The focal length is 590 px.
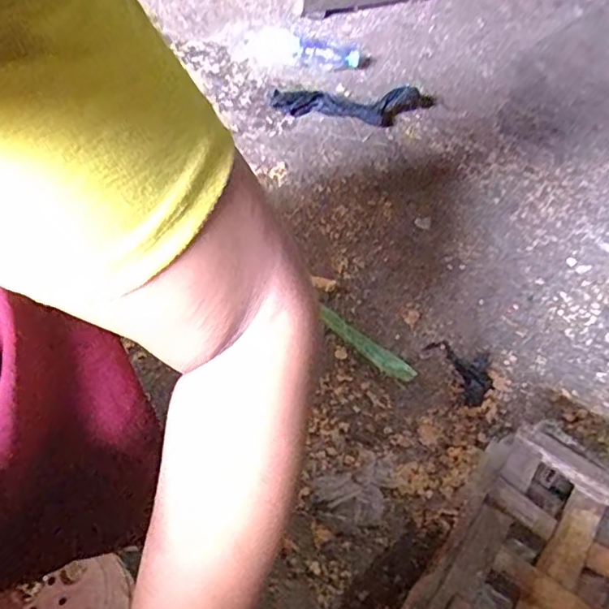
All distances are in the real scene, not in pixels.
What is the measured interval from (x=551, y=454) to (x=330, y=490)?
22.5cm

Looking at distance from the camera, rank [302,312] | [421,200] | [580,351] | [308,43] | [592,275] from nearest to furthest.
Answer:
[302,312] < [580,351] < [592,275] < [421,200] < [308,43]

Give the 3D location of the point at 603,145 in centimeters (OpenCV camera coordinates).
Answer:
(58.8, -31.2, 116.5)

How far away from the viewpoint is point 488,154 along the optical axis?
1121 mm

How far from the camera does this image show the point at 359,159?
105.6cm

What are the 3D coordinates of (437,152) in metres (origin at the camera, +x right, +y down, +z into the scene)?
(0.254, -0.291, 1.132)

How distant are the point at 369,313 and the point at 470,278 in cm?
18.0

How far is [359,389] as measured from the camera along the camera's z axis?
0.723 meters

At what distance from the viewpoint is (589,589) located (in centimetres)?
48.5

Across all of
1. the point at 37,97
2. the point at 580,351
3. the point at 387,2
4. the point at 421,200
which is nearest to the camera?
the point at 37,97

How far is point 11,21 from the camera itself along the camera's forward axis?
16.5cm

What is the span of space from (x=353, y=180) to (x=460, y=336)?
0.348 meters

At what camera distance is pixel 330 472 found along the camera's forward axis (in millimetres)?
646

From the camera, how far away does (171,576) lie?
0.264m

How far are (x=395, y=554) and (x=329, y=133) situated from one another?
0.749m

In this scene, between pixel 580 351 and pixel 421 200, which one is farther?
pixel 421 200

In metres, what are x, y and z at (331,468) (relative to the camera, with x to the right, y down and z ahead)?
(0.030, 0.180, 0.650)

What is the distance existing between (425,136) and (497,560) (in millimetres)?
863

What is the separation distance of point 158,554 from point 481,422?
53.0cm

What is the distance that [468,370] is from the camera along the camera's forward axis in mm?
769

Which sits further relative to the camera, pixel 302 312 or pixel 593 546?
pixel 593 546

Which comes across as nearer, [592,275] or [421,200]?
[592,275]

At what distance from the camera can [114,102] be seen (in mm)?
194
